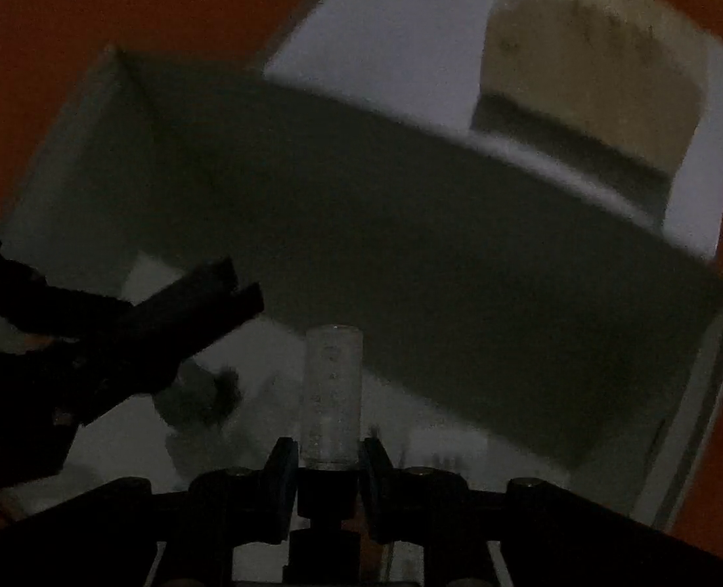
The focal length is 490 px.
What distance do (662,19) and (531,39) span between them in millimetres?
82

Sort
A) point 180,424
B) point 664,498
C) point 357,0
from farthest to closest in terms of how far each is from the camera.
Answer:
point 357,0, point 180,424, point 664,498

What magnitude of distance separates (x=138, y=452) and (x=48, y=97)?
14.66 inches

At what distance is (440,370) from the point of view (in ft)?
0.884

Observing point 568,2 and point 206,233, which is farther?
point 206,233

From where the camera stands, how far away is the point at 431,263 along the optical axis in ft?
0.942

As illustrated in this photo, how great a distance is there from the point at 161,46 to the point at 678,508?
49.7cm

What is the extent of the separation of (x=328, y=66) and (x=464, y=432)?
0.881 ft

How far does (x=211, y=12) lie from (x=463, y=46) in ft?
0.781

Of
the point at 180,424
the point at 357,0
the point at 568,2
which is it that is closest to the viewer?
the point at 568,2

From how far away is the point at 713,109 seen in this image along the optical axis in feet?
0.980

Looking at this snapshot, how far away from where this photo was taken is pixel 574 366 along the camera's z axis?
0.260m

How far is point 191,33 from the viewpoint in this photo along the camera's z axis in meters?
0.384

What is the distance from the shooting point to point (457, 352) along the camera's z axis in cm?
27.1

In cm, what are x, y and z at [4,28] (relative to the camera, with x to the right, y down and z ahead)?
(-47.6, -38.4, 45.8)

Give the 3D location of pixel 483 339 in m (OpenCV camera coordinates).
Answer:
(0.070, 0.026, 0.271)

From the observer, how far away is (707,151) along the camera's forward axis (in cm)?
28.8

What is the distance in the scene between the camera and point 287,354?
11.13 inches

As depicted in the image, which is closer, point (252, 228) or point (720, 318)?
point (720, 318)

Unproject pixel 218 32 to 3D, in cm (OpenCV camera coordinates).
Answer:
(-12.3, -23.7, 37.8)

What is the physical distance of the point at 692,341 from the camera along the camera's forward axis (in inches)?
6.85

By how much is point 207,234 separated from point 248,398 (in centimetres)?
11.5

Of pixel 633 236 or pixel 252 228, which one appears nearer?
pixel 633 236
